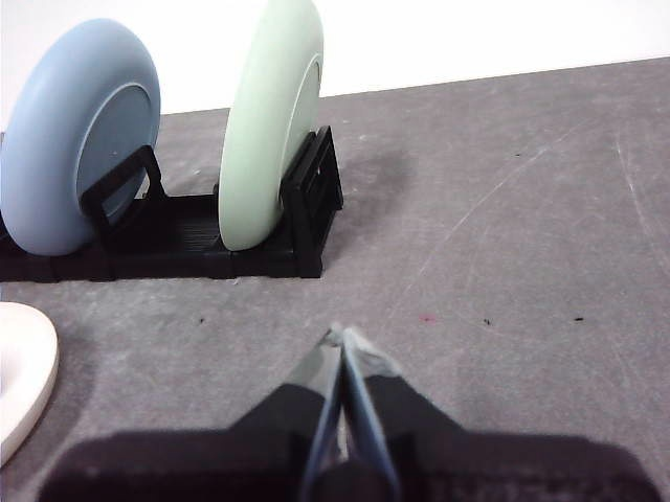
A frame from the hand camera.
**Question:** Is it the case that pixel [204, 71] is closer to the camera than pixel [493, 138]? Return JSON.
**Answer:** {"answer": false}

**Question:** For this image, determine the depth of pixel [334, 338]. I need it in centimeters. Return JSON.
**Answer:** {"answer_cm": 12.0}

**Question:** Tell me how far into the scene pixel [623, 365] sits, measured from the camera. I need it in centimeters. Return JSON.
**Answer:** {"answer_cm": 25.5}

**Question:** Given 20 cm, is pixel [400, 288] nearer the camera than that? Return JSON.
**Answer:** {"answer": false}

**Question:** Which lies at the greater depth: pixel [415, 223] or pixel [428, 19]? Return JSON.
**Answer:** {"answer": "pixel [428, 19]"}

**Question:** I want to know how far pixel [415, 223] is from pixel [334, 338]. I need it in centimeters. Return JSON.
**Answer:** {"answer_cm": 29.6}

